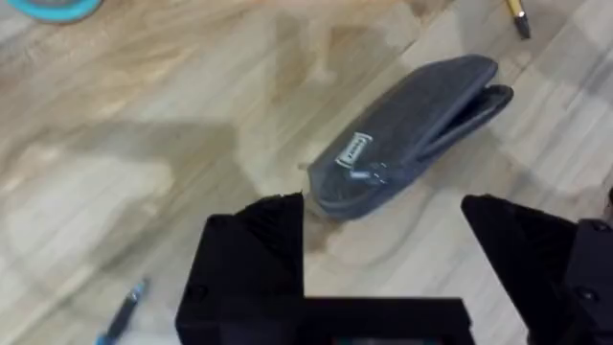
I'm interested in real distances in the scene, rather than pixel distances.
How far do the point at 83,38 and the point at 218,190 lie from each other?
0.557ft

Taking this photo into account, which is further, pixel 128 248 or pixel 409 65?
pixel 409 65

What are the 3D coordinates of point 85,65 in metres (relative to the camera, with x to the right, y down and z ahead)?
(-0.183, -0.093, 0.293)

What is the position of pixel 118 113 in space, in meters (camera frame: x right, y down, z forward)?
(-0.160, -0.054, 0.302)

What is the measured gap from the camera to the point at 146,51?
30.9cm

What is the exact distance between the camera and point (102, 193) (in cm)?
29.8

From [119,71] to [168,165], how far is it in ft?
0.295

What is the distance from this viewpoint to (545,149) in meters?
0.483

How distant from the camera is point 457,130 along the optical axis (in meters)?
0.315

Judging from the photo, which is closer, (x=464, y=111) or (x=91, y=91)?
(x=91, y=91)

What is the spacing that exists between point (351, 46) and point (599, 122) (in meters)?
0.420

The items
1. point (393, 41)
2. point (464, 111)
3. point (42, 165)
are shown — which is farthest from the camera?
point (393, 41)

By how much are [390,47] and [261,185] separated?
8.48 inches

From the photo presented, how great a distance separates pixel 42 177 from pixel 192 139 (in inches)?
4.80

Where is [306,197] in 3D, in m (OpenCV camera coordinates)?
(0.003, 0.023, 0.362)

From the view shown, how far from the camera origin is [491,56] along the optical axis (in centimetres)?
44.9

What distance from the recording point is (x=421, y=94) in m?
0.334

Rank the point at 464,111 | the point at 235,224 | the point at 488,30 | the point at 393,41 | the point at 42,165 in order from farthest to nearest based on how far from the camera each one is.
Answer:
the point at 488,30
the point at 393,41
the point at 464,111
the point at 42,165
the point at 235,224

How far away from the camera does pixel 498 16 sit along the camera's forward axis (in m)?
0.453

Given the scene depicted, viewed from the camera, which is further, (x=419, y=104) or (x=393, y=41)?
(x=393, y=41)

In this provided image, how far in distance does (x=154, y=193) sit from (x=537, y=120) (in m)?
0.492

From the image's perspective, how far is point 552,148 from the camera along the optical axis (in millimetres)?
488

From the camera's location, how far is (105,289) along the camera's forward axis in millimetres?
300
